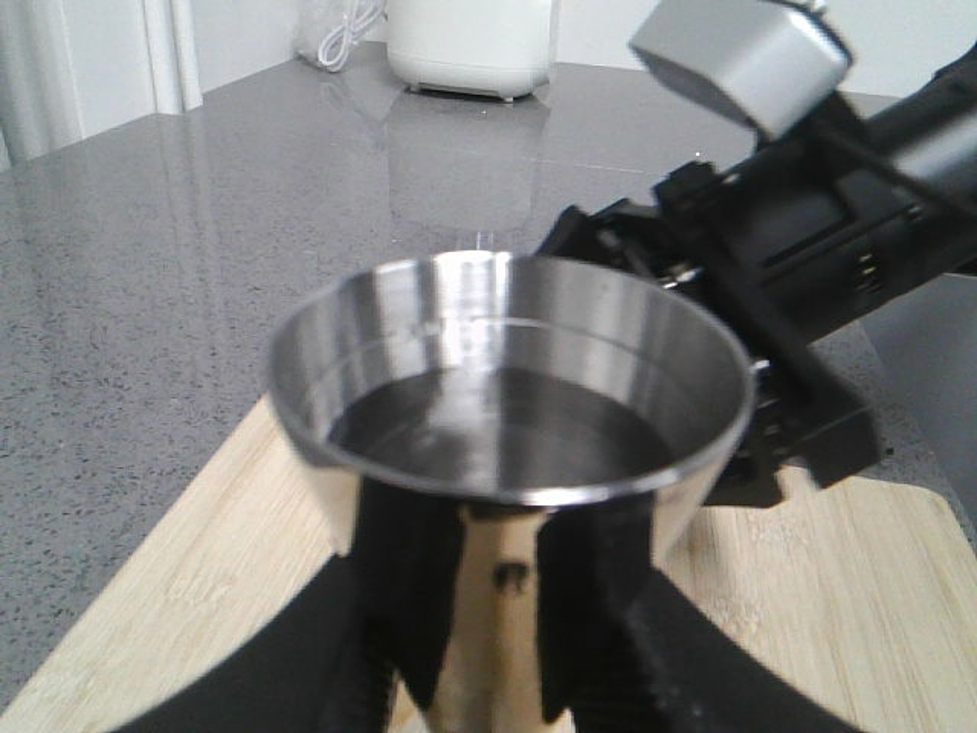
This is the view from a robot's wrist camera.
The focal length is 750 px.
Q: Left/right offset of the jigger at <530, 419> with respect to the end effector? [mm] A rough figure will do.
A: 6mm to the right.
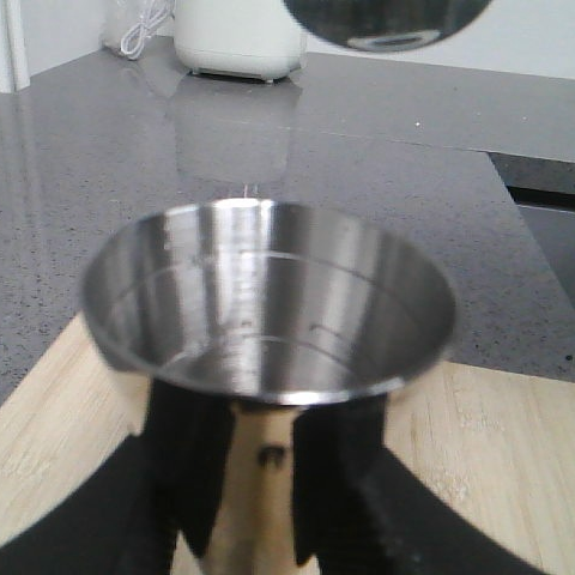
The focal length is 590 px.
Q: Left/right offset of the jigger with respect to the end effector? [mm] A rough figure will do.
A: 3mm to the right.
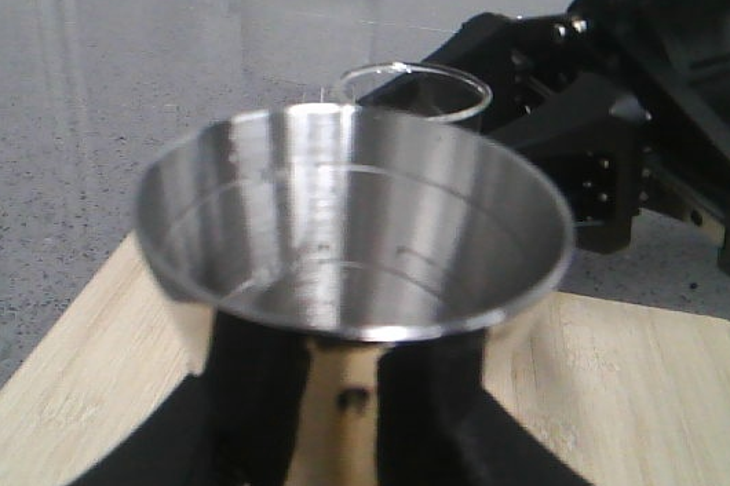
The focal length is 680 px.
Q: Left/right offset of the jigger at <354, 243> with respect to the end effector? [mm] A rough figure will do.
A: 4mm to the right.
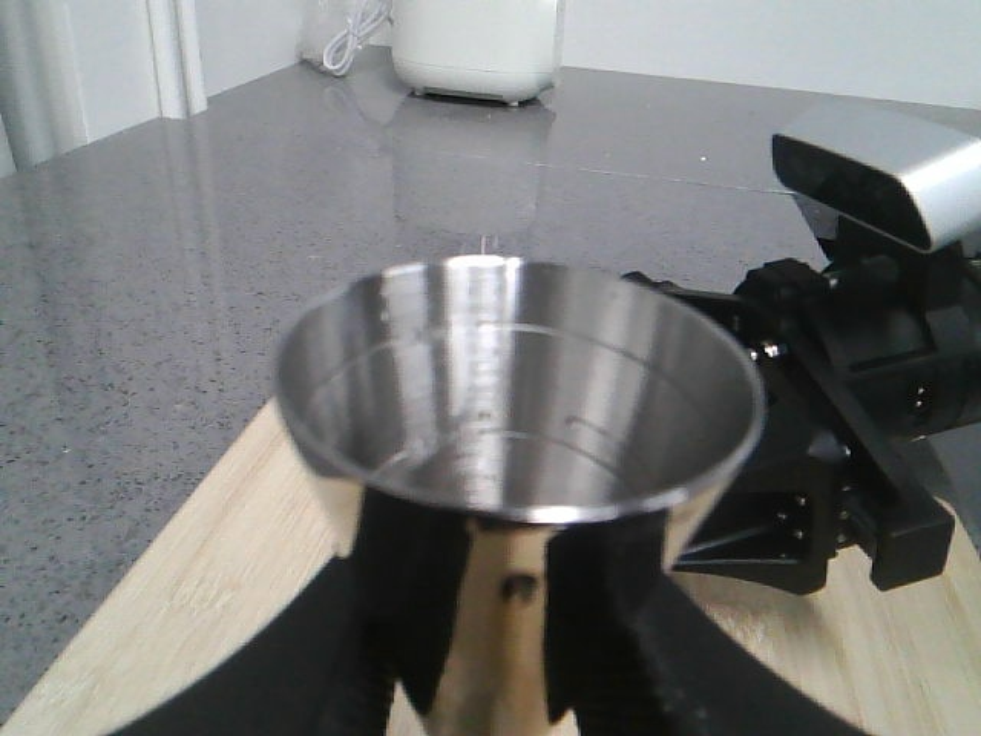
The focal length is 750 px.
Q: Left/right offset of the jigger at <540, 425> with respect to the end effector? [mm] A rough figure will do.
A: 7mm to the right.
